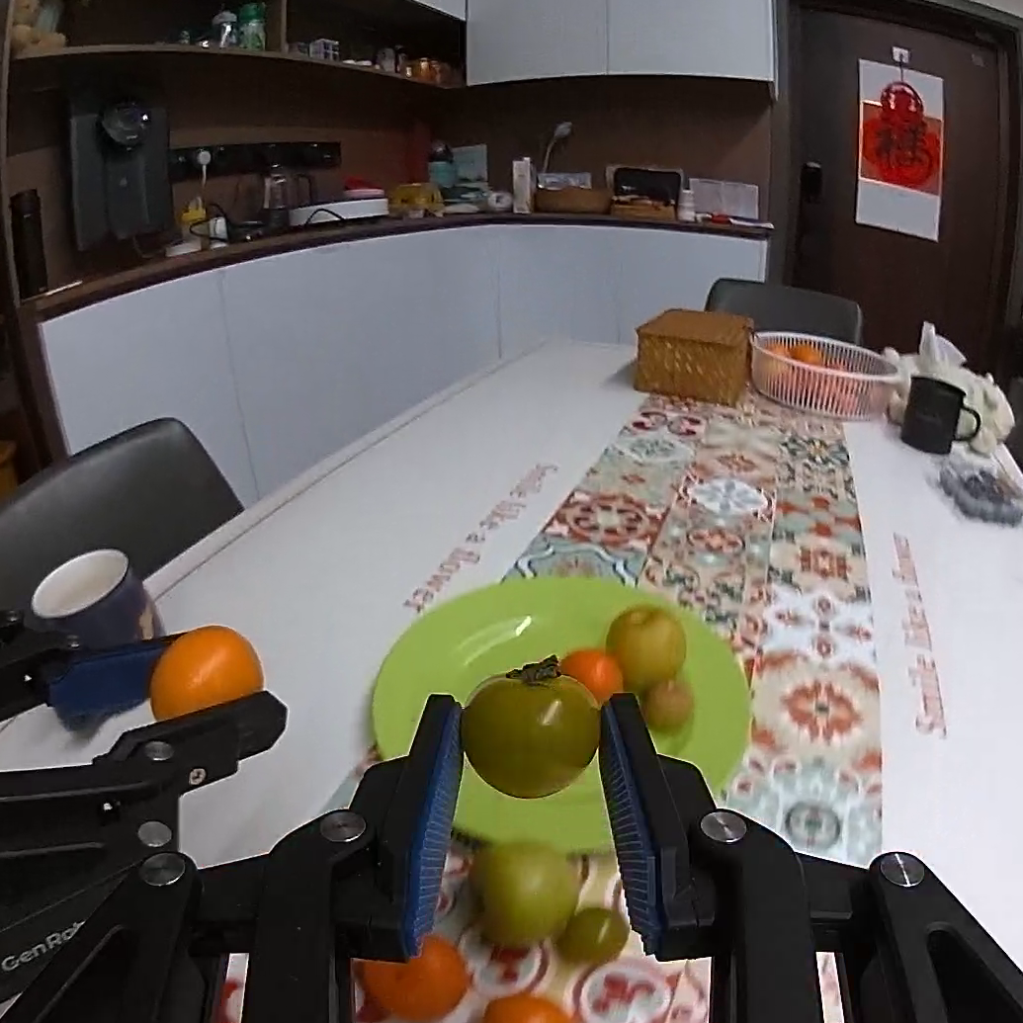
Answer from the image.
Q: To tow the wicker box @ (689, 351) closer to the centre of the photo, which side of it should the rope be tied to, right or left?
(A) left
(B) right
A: (A)
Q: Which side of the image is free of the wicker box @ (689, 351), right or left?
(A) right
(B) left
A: (B)
